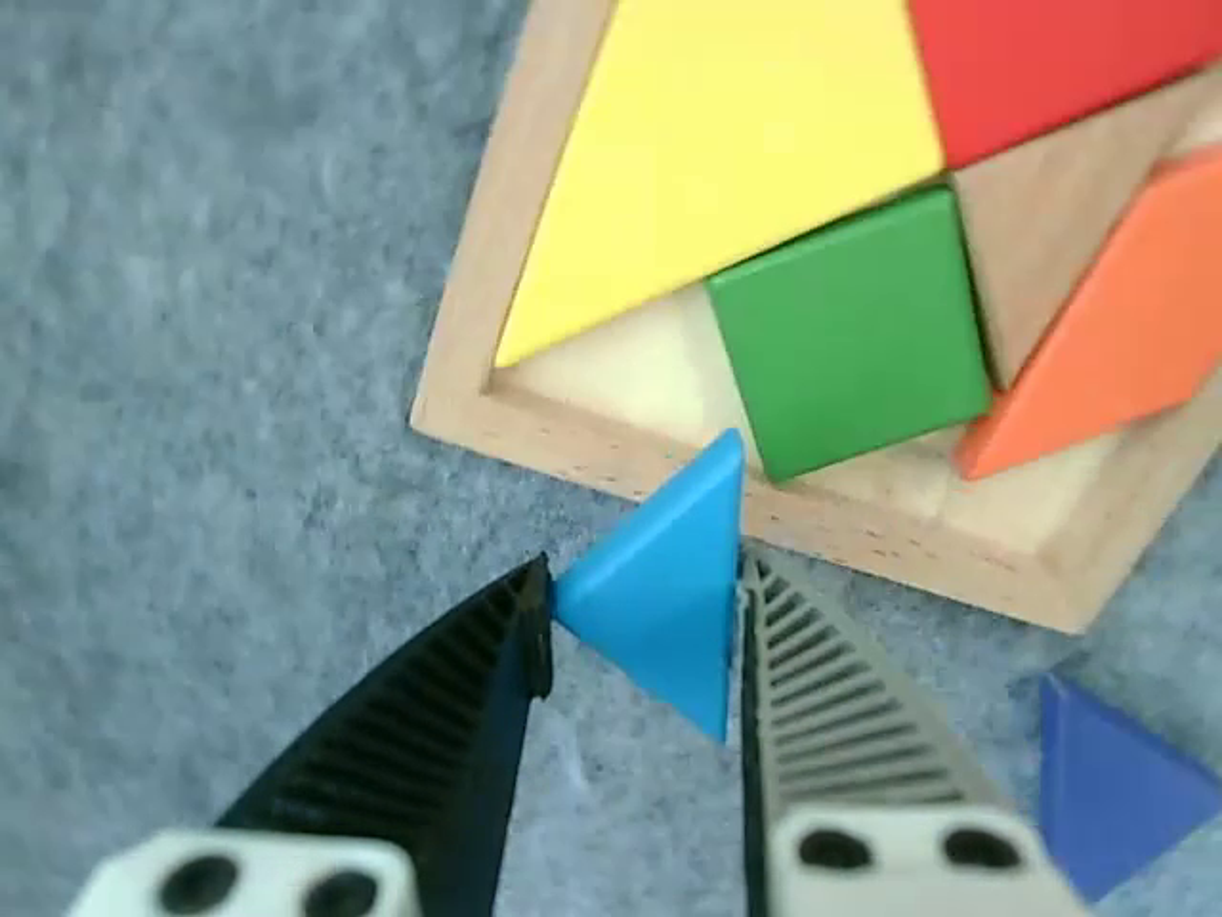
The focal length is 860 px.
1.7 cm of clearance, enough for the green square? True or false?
False.
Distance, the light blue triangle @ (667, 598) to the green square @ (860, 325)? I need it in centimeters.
4.8 cm.
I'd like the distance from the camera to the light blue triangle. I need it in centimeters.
11.9 cm.
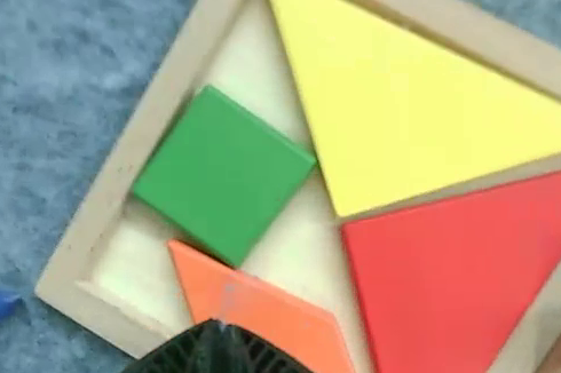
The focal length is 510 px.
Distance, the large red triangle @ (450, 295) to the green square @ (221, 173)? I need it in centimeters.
6.4 cm.
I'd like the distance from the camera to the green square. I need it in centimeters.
13.2 cm.
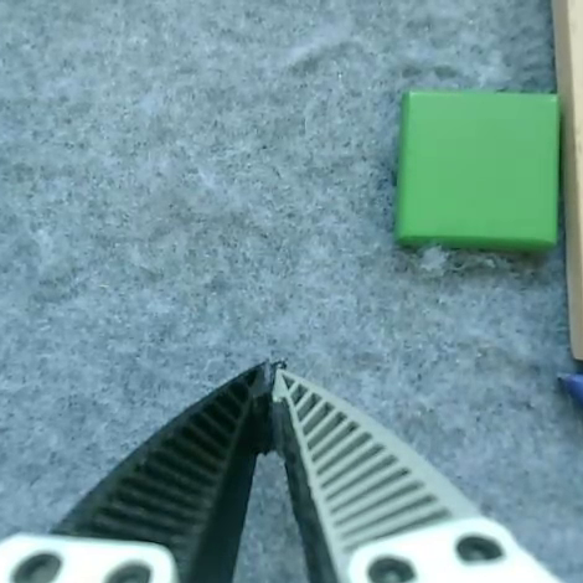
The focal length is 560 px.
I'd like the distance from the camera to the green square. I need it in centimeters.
12.4 cm.
